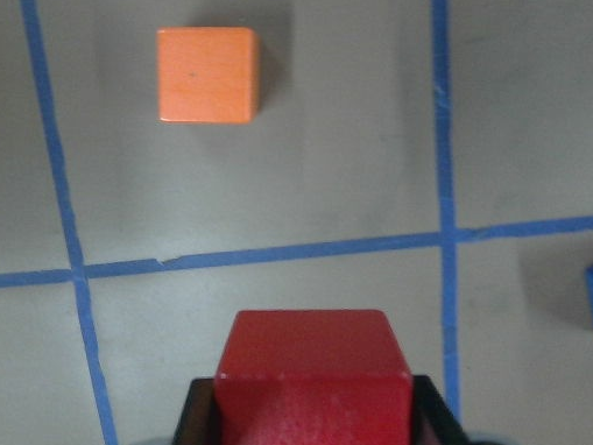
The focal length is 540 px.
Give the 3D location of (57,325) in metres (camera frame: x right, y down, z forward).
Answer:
(-0.166, 0.072, 0.371)

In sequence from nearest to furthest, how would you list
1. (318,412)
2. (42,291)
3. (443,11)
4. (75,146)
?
(318,412)
(443,11)
(75,146)
(42,291)

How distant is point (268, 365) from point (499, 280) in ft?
0.849

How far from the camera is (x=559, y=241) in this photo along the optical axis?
0.351m

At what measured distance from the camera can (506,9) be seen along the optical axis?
0.314m

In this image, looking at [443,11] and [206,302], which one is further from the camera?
[206,302]

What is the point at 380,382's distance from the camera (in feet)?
0.442

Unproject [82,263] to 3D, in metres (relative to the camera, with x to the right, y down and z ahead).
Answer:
(-0.145, 0.028, 0.358)

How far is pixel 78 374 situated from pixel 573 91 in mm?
375

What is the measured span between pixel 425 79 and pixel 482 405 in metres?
0.227

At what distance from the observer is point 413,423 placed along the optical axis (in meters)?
0.146

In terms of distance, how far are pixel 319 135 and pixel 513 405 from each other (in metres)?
0.231

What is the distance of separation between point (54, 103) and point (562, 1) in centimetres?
31.0

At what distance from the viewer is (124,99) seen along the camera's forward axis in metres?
0.329

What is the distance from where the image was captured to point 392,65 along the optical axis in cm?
32.3

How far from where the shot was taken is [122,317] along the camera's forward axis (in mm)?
369

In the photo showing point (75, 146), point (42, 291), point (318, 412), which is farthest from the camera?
point (42, 291)

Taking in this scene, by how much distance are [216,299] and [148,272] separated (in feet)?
0.161

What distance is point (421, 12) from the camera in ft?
1.032

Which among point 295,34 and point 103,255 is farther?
point 103,255

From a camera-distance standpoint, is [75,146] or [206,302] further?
[206,302]

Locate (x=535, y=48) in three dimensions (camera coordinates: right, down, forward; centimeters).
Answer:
(14.0, -10.3, 31.9)

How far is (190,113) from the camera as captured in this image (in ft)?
0.931
